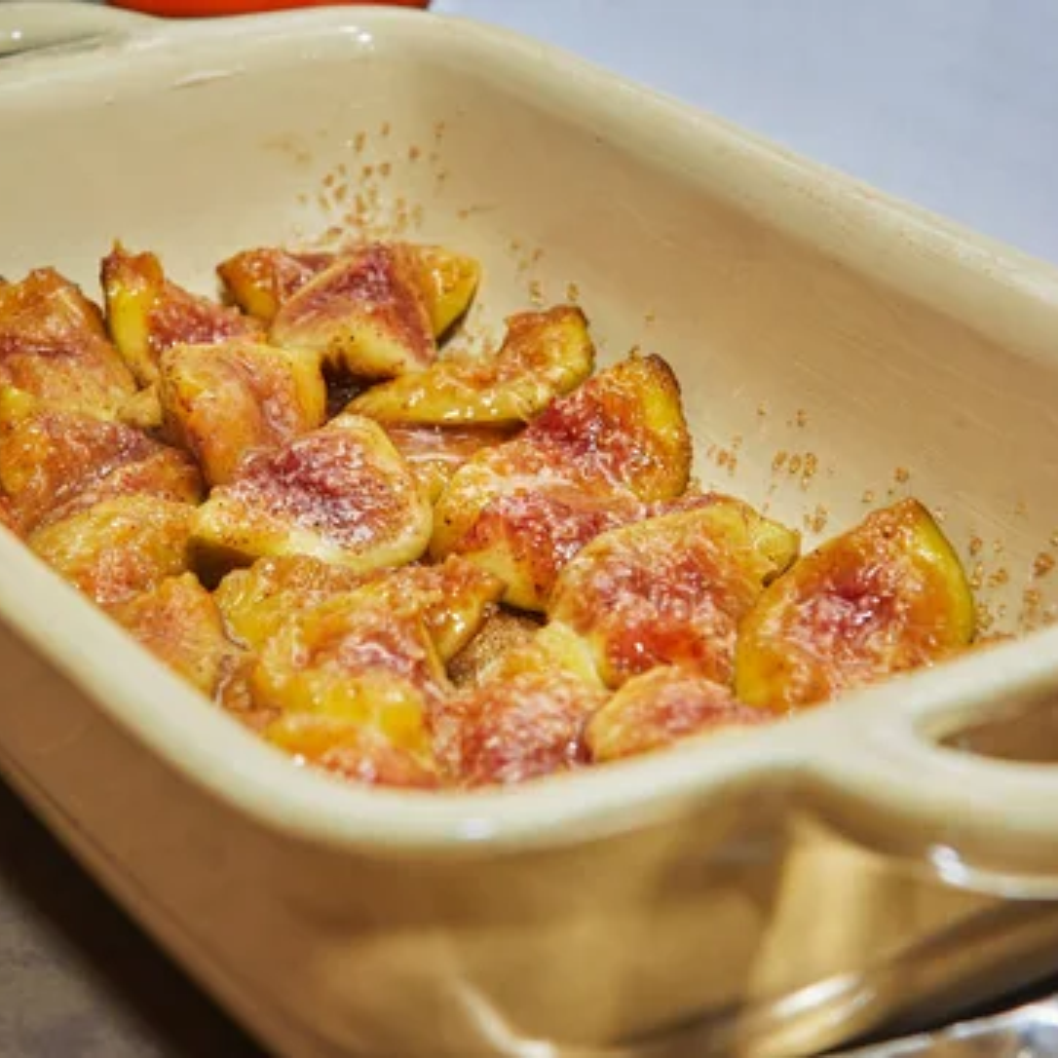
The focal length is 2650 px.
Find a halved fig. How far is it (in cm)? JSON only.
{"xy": [673, 585], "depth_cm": 45.5}
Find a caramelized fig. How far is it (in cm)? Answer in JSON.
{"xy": [568, 477], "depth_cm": 49.6}
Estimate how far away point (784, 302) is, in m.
0.499
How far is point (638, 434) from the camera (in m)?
0.507
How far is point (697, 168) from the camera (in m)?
0.510
